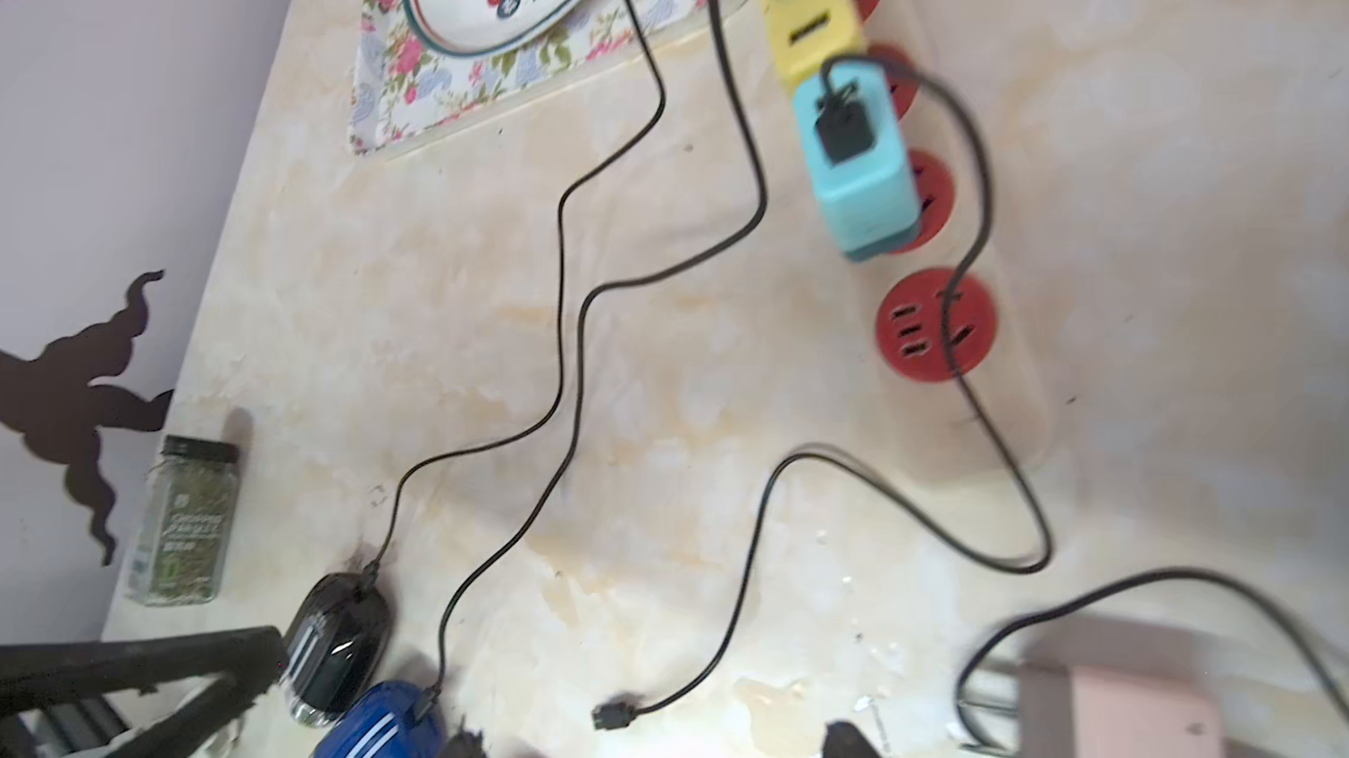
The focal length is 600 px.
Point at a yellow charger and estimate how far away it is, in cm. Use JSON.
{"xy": [815, 28], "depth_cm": 18.4}
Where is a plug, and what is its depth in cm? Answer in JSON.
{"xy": [845, 128], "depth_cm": 16.2}
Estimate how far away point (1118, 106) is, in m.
0.213
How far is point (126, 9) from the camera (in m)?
0.491
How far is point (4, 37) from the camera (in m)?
0.441
